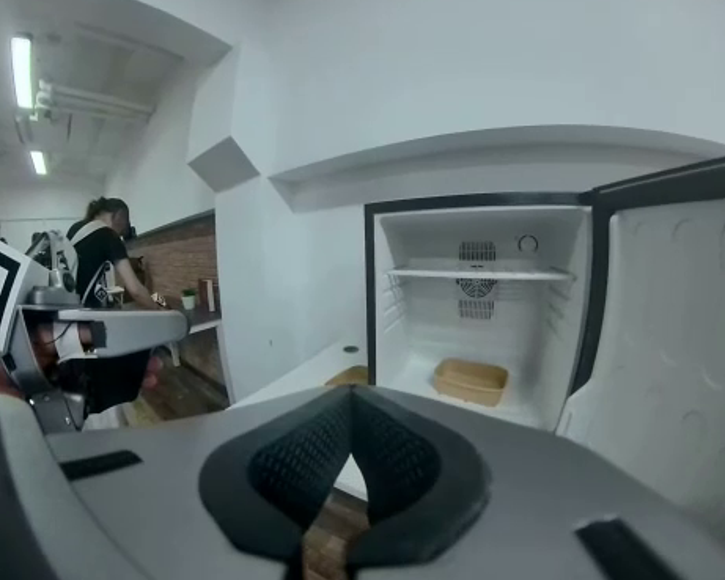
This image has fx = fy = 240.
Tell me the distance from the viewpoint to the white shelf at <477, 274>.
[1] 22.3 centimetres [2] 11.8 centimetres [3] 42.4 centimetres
[3] 42.4 centimetres
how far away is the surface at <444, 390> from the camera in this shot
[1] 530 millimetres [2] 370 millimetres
[1] 530 millimetres
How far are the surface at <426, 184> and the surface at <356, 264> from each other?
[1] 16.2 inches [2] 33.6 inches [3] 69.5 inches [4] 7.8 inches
[1] 16.2 inches
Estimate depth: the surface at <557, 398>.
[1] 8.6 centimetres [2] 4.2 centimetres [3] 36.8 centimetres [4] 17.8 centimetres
[3] 36.8 centimetres
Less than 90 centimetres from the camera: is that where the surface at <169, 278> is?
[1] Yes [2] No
[2] No
